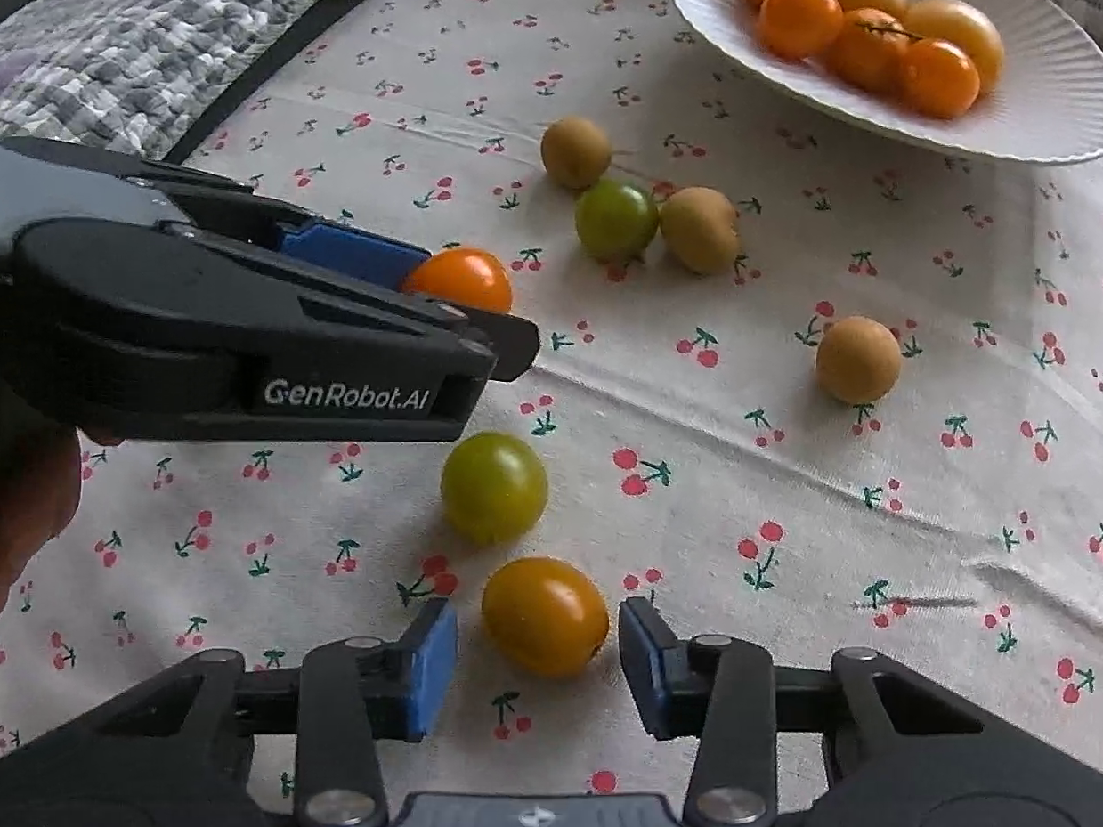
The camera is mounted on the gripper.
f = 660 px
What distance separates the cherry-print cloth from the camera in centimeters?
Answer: About 15.6 cm.
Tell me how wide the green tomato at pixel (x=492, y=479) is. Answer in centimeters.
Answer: About 2.8 cm.
